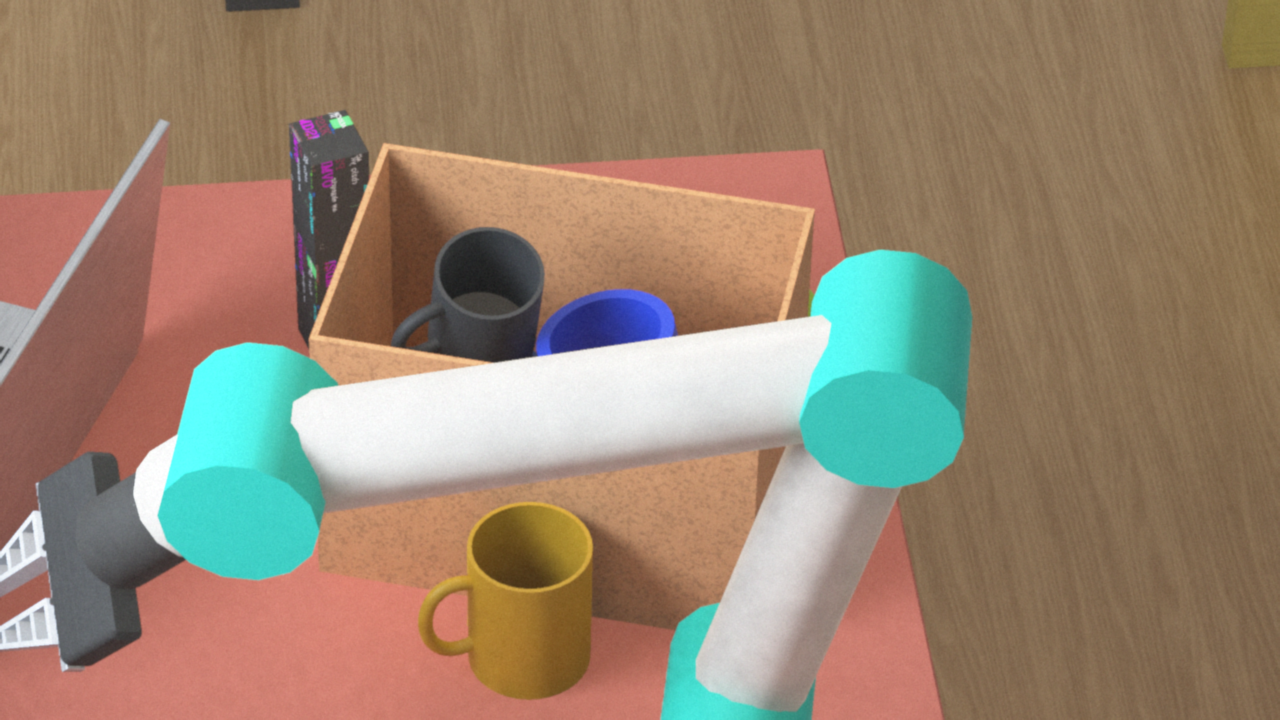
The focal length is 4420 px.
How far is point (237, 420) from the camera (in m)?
2.456
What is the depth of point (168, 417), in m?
3.141
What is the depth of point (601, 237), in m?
3.038
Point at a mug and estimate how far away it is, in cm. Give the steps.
Position in the image: (522, 601)
Endpoints: (477, 677), (580, 521)
Apparent span = √((580 - 477)² + (677 - 521)²) = 187 px
Physical span ≈ 12.8 cm
Depth = focal length · physical span / apparent span = 4420 · 12.8 / 187 = 302.5 cm
